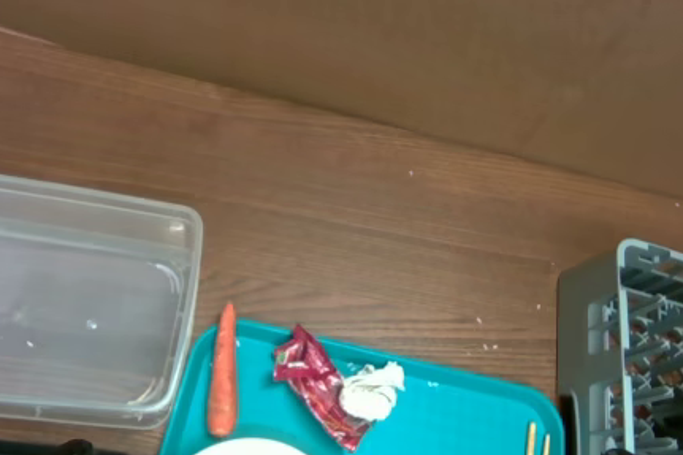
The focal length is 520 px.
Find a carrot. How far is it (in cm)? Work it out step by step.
Location: (222, 409)
Edges: (222, 313), (222, 436)
Span in pixels = 436 - 313 = 123 px
Actual span ≈ 11.8 cm
Depth = focal length * actual span / span in pixels = 520 * 11.8 / 123 = 49.9 cm
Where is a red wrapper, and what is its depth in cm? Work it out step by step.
Location: (306, 370)
Edges: (283, 346), (365, 431)
Span in pixels = sqrt((365 - 283)^2 + (431 - 346)^2) = 118 px
Actual span ≈ 11.8 cm
Depth = focal length * actual span / span in pixels = 520 * 11.8 / 118 = 52.0 cm
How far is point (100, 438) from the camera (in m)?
0.470
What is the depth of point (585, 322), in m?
0.590
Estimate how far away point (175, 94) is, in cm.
62.8
